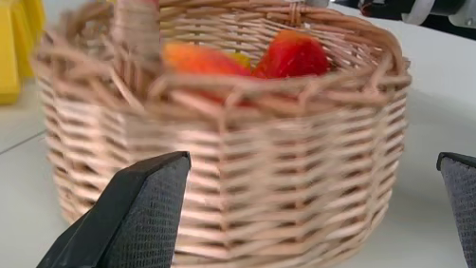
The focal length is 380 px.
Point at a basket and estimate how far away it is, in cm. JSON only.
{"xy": [296, 156], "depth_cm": 15.3}
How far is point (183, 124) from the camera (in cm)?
13.7
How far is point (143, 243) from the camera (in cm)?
7.3
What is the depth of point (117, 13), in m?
0.123
